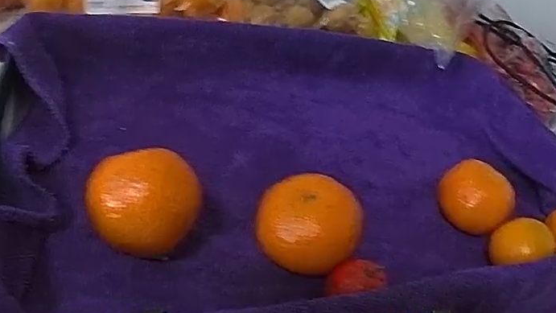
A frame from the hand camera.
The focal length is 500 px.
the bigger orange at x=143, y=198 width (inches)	1.7
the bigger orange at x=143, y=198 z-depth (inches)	6.5
